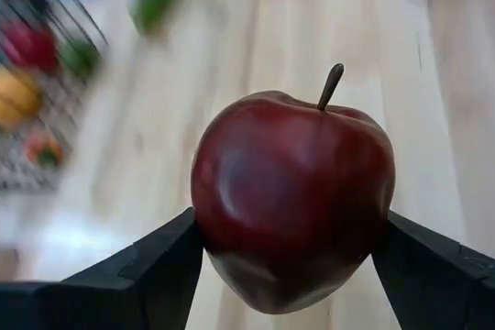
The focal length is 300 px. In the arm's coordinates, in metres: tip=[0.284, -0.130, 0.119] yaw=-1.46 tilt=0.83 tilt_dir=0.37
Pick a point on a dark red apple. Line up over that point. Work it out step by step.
Dark red apple: at (293, 196)
Where the gripper would land: (287, 219)
Error right in the picture ~ 0.009 m
Error up in the picture ~ -0.005 m (as if seen from straight overhead; perspective puts the point's pixel above the landing spot)
Picture right, in the arm's axes = (cos(yaw), sin(yaw)) = (cos(-1.46), sin(-1.46)) = (0.111, -0.994)
Picture up, in the arm's axes = (-sin(yaw), cos(yaw)) = (0.994, 0.111)
Move = error right * picture right + error up * picture up = 0.009 * (0.111, -0.994) + (-0.005) * (0.994, 0.111) = (-0.004, -0.010) m
New position = tip + move = (0.284, -0.130) + (-0.004, -0.010) = (0.280, -0.140) m
Length of the move = sqrt((-0.004)**2 + (-0.010)**2) = 0.011 m
Lined up before moving (within 0.02 m)? 0.011 < 0.02, so yes
